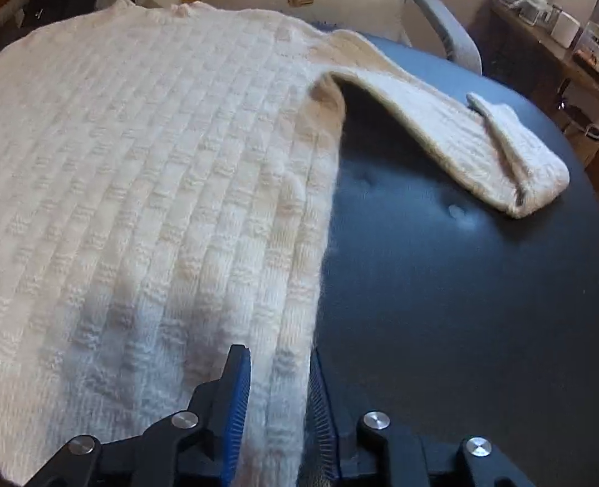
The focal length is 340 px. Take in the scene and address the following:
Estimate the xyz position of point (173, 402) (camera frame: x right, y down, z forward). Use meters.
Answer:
(-0.058, 0.074, 0.140)

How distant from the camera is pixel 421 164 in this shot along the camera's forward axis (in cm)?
25.6

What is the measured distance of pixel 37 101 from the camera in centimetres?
23.7

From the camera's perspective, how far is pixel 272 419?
0.475ft

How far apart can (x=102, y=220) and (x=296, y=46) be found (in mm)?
271

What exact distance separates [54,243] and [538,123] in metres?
0.550

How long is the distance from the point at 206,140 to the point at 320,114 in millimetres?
93

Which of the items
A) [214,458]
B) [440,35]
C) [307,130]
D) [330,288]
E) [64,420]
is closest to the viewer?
[214,458]

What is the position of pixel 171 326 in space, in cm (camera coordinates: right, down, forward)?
(-6.4, 4.1, 15.9)

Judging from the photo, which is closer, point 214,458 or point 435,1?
point 214,458

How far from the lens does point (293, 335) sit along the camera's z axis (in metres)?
0.167

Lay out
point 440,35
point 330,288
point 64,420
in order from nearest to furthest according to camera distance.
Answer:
1. point 64,420
2. point 330,288
3. point 440,35

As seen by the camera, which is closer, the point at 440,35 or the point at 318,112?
the point at 318,112

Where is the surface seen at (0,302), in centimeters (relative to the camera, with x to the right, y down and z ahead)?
(-17.6, 3.2, 14.3)

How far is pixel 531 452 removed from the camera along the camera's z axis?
0.149 meters

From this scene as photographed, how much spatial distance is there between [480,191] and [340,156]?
0.122 m

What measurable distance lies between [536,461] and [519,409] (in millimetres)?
41

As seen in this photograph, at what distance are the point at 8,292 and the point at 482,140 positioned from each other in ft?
1.336

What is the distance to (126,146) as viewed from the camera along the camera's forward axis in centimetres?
21.5

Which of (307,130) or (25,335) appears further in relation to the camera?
(307,130)

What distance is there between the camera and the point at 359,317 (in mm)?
181

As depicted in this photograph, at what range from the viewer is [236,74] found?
279 mm

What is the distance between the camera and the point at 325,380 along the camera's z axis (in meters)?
0.098
